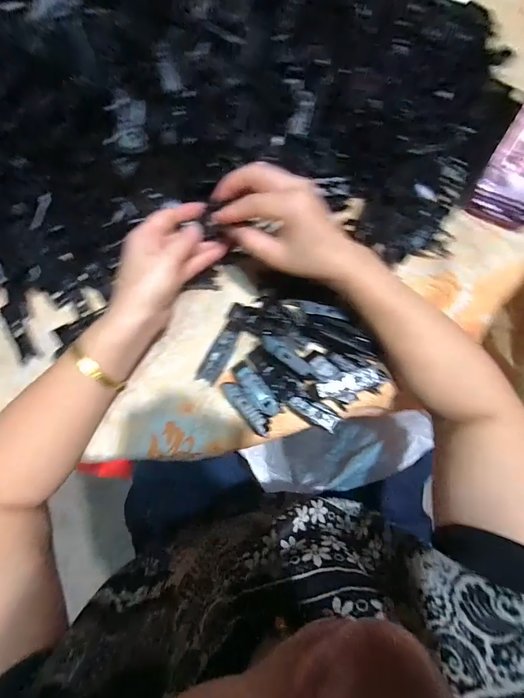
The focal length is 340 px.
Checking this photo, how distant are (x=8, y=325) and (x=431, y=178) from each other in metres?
0.48

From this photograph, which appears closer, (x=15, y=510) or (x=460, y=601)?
(x=460, y=601)

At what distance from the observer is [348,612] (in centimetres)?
23.6

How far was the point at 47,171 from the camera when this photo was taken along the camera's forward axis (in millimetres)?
320

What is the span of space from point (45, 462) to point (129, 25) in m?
0.40

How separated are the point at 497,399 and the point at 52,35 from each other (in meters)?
0.50

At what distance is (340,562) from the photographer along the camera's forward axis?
27.2 cm

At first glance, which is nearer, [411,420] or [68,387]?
[68,387]

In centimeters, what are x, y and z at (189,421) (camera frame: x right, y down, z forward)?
(-7.2, 7.2, 33.4)

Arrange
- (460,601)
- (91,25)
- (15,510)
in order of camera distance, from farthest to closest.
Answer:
(91,25) > (15,510) > (460,601)

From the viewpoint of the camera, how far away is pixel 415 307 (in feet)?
1.03

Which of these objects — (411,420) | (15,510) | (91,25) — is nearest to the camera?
(15,510)

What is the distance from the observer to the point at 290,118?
0.35 m

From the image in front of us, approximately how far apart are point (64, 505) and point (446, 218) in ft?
3.68

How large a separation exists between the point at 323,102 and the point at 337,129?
0.03 meters

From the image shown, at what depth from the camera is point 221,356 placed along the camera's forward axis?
34.8 centimetres

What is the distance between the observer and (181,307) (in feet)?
1.19

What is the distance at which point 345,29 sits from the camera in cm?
35.0

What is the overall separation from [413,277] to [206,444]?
11.32 inches

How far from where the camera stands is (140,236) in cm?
28.8

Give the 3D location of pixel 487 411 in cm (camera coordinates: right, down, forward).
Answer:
(19.5, 5.4, 29.2)

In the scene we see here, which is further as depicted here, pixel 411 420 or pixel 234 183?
pixel 411 420

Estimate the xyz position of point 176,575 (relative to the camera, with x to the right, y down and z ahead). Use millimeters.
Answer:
(-68, 179, 266)
